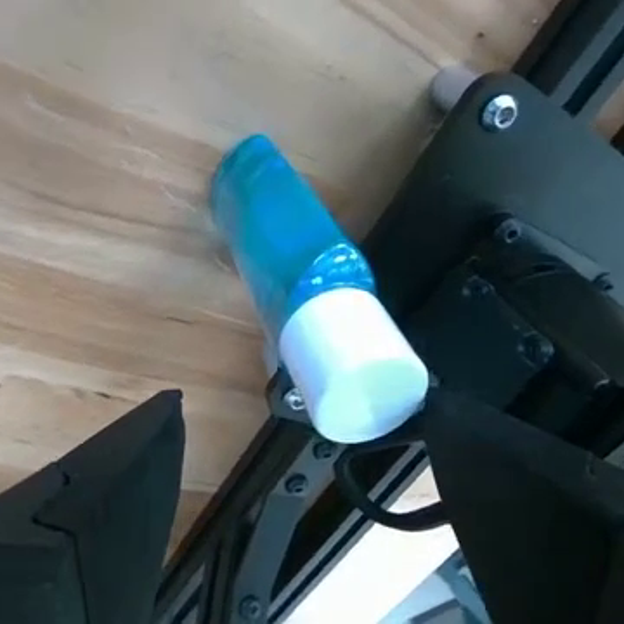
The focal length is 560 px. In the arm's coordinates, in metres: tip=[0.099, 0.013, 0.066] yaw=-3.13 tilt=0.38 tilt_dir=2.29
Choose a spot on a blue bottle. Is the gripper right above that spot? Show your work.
Blue bottle: at (312, 330)
Where the gripper would land: (312, 404)
Offset right in the image ≈ 0.001 m
Offset up in the image ≈ 0.013 m
Image right, in the arm's axes = (cos(yaw), sin(yaw)) = (cos(-3.13), sin(-3.13)) = (-1.000, -0.012)
Image up, in the arm's axes = (-sin(yaw), cos(yaw)) = (0.012, -1.000)
Move = offset right × image right + offset up × image up = 0.001 × (-1.000, -0.012) + 0.013 × (0.012, -1.000) = (-0.001, -0.013) m
Target = tip + move = (0.099, 0.013) + (-0.001, -0.013) = (0.098, 0.000) m
Length of the move = √((-0.001)² + (-0.013)²) = 0.013 m
Lined up (within 0.02 m)? 0.013 < 0.02, so yes
